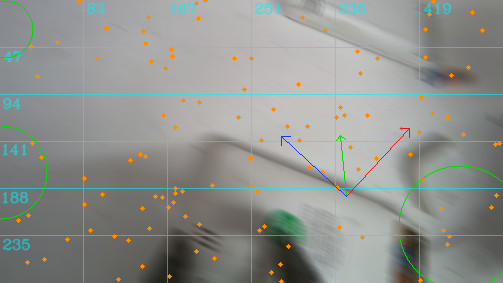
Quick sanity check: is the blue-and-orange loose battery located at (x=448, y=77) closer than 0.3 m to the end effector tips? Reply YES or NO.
YES
